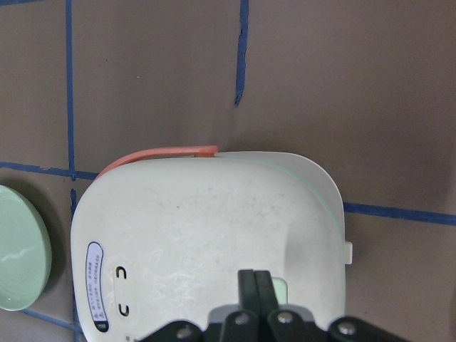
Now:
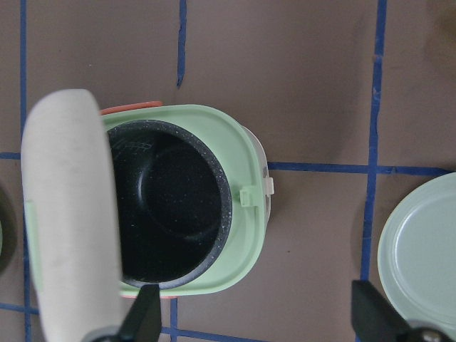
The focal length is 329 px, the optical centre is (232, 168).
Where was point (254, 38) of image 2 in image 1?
[334, 46]
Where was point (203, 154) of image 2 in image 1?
moved
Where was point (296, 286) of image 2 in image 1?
out of view
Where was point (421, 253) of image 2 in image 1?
out of view
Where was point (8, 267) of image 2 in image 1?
[58, 284]
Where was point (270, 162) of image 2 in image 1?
[347, 204]
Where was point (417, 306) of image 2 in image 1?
out of view
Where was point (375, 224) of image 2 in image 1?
out of view
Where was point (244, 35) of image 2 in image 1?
[320, 43]
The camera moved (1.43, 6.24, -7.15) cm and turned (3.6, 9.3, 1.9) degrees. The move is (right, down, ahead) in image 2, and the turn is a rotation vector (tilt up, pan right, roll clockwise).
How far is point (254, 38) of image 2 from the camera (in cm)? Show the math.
In image 1: (334, 46)
Lens distortion: small
Without the rotation = (334, 46) rotated by (-3.6, -9.3, -1.9) degrees = (273, 71)
Parallax in y = 71 − 38 = 33 px
Pixels from centre = 71 − 168 = -97 px
Depth = (focal length × move down − pixels from centre × move ahead) ÷ parallax = (329 × 6.24 − (-97) × (-7.15)) ÷ 33 = (2052.96 − 693.55) ÷ 33 = 1359.41 ÷ 33 = 41.2 cm
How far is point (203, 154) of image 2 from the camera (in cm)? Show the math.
In image 1: it moved, so can't triangulate
Depth by eye ≈ 25.0 cm
